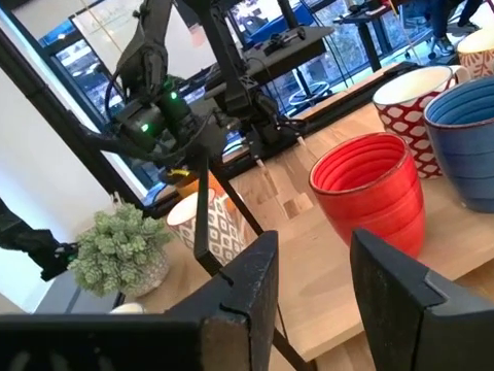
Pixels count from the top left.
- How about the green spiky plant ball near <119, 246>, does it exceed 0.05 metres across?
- yes
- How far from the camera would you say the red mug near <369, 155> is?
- It's about 0.316 metres away.
